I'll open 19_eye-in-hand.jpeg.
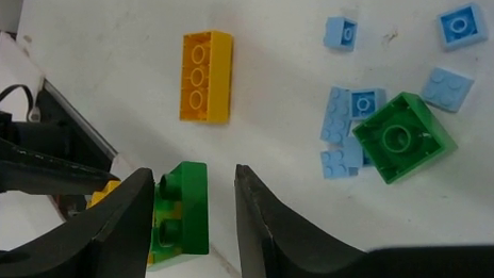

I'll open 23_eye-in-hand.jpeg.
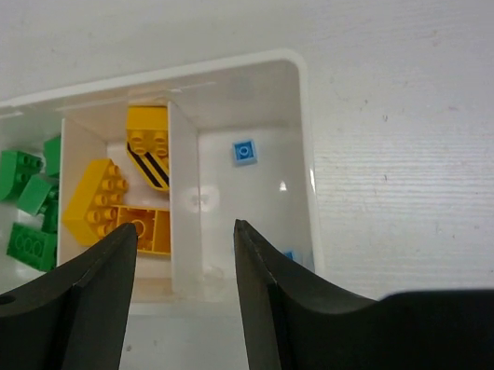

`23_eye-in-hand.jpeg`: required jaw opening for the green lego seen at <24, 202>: 2.4 centimeters
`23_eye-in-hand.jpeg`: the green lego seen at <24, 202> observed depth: 31.1 centimeters
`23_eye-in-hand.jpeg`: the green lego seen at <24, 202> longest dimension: 3.4 centimeters
